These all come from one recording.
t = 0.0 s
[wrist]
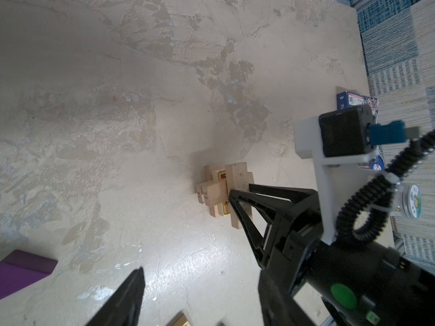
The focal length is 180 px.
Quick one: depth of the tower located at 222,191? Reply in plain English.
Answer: Depth: 24 cm.
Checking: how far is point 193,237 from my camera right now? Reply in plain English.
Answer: It's roughly 28 cm from the lens.
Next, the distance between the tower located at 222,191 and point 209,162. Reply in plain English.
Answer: ~7 cm
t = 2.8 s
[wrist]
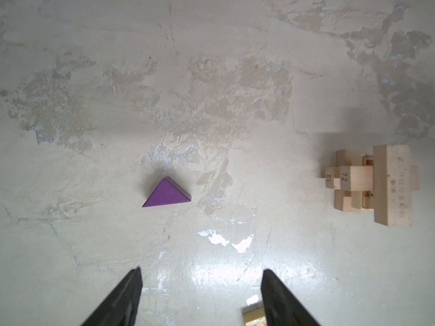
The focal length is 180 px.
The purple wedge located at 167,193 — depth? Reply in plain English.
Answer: Looks like 21 cm.
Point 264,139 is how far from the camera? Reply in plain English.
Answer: The camera is 26 cm from point 264,139.
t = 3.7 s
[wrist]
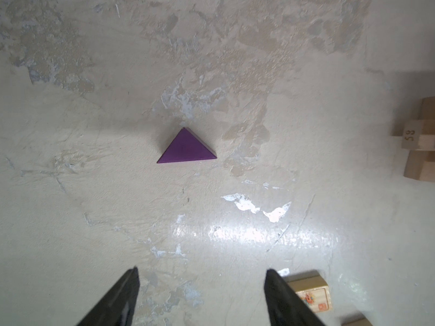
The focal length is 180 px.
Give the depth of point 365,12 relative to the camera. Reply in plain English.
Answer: That's 18 cm.
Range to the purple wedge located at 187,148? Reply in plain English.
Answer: Roughly 17 cm.
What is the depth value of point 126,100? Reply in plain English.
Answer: Estimated at 18 cm.
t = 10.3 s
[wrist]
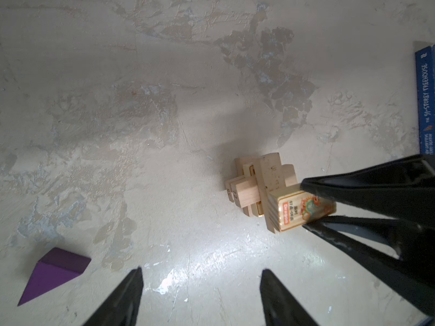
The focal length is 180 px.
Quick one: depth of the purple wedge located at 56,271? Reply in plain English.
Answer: It's 17 cm away.
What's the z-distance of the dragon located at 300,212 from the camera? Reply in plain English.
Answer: Estimated at 16 cm.
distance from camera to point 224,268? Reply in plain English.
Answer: Its depth is about 25 cm.
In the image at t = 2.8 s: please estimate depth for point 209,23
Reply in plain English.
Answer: Around 25 cm.
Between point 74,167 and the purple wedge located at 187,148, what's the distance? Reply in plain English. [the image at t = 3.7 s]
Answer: 14 cm or so.
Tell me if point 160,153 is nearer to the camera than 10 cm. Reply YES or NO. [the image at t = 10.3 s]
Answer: NO.
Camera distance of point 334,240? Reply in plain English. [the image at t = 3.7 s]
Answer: Maybe 22 cm.
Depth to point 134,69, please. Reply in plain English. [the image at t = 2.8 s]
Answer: I'd estimate 23 cm.
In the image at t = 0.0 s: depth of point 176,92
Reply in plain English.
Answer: The camera is 27 cm from point 176,92.
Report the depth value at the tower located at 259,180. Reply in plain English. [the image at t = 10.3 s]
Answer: Maybe 20 cm.
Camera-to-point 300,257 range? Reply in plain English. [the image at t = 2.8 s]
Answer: About 26 cm from the camera.
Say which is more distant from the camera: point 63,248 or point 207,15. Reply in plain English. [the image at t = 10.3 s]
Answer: Point 207,15, it's more distant.
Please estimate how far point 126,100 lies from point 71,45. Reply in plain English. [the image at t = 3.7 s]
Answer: Roughly 8 cm in a straight line.
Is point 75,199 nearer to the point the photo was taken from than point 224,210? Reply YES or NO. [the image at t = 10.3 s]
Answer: YES.
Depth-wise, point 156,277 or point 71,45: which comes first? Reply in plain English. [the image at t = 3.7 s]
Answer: Point 71,45 is closer to the camera.
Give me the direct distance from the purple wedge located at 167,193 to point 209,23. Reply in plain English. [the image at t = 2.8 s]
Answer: The distance is about 22 cm.
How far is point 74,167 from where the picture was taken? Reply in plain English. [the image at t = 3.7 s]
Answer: The camera is 19 cm from point 74,167.
